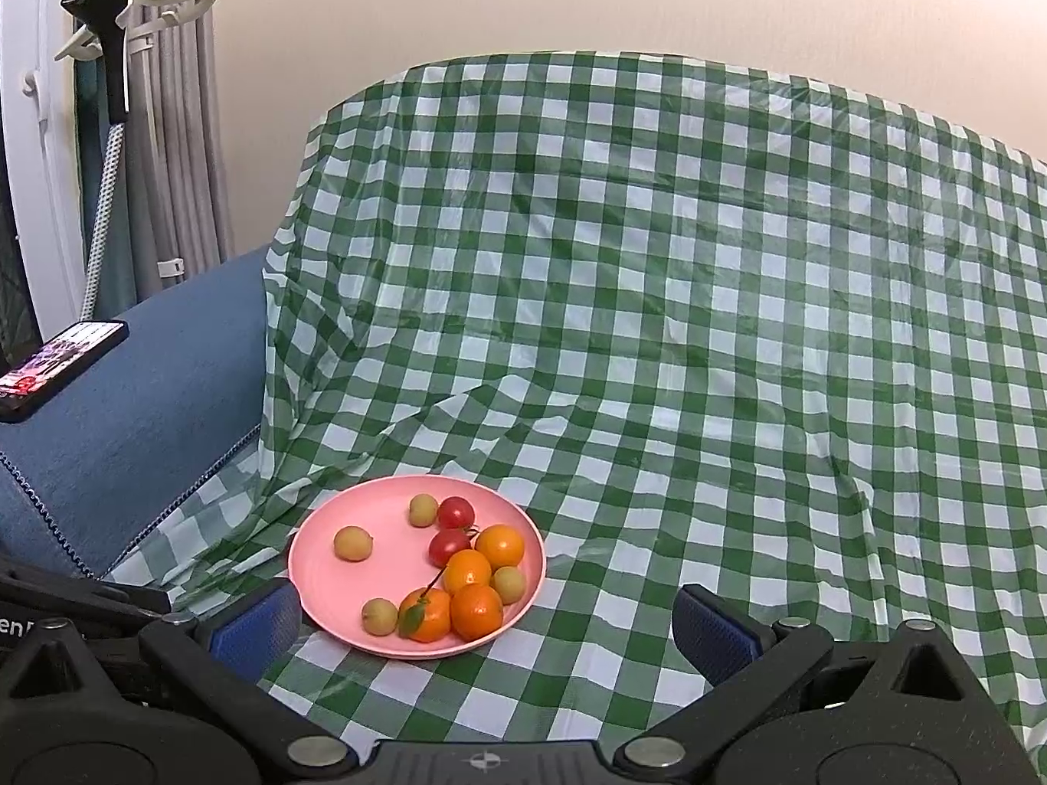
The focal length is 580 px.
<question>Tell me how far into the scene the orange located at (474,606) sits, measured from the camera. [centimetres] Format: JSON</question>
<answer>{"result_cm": 37.7}</answer>
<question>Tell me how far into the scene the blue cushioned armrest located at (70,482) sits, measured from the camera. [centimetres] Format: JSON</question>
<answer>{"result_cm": 34.1}</answer>
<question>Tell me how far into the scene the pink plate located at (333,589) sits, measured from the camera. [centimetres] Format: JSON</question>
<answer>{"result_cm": 42.5}</answer>
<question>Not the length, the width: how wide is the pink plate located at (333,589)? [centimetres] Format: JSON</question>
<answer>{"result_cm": 19.6}</answer>
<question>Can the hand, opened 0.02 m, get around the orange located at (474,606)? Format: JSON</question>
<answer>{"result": false}</answer>
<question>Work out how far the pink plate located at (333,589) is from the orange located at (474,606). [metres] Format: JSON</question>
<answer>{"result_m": 0.120}</answer>
